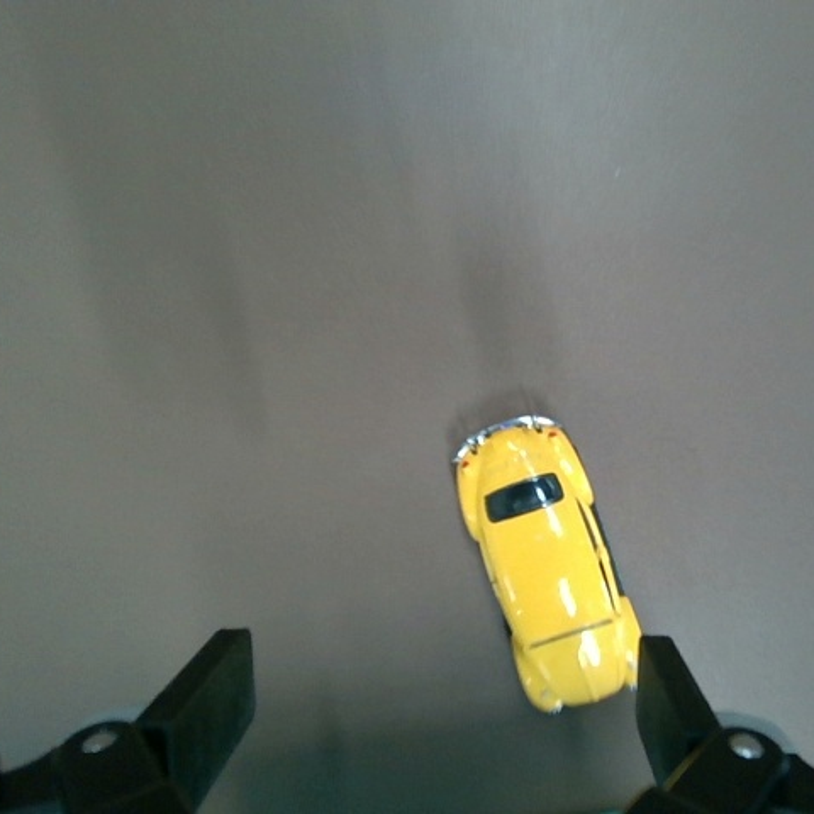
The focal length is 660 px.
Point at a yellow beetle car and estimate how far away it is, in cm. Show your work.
Position in the image: (533, 524)
Opposite edges: (499, 425), (596, 700)
Apparent span = sqrt((596 - 499)^2 + (700 - 425)^2) = 292 px
Real span: about 9.9 cm
Depth = focal length * real span / apparent span = 660 * 9.9 / 292 = 22.4 cm
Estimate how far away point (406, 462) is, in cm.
24.2
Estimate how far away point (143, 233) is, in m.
0.233
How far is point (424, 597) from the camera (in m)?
0.247
